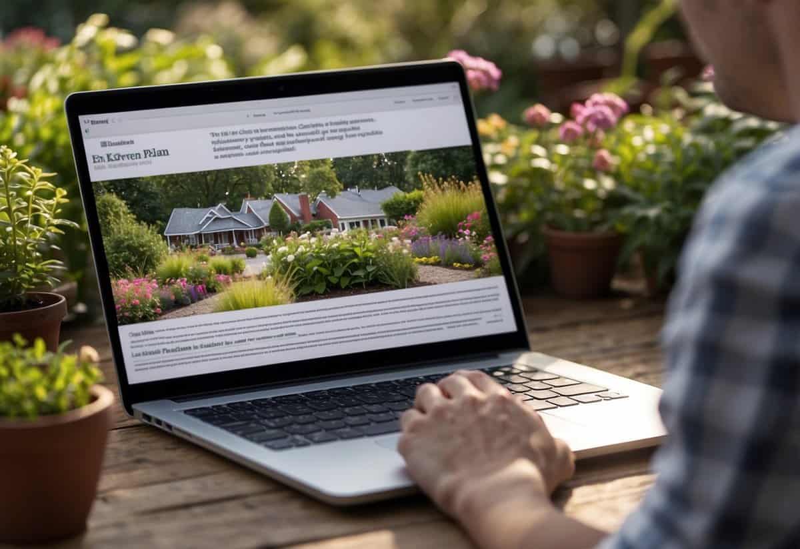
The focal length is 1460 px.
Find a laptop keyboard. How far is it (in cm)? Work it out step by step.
Position in the image: (376, 405)
Endpoints: (184, 412), (619, 393)
Span in the image = √((619 − 184)² + (412 − 393)²) = 435 px
Real span ≈ 28.9 cm
Depth = focal length × real span / span in the image = 1460 × 28.9 / 435 = 97.0 cm
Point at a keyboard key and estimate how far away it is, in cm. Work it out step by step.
Position in the image: (579, 389)
Endpoints: (553, 389), (605, 387)
Span in the image = √((605 − 553)² + (389 − 387)²) = 52 px
Real span ≈ 3.6 cm
Depth = focal length × real span / span in the image = 1460 × 3.6 / 52 = 101.1 cm
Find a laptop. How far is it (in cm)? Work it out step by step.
Position in the image: (341, 276)
Endpoints: (73, 144), (653, 444)
Span in the image = √((653 − 73)² + (444 − 144)²) = 653 px
Real span ≈ 47.0 cm
Depth = focal length × real span / span in the image = 1460 × 47.0 / 653 = 105.1 cm
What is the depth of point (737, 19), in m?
0.753
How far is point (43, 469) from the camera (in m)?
0.810
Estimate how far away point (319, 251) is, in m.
1.071
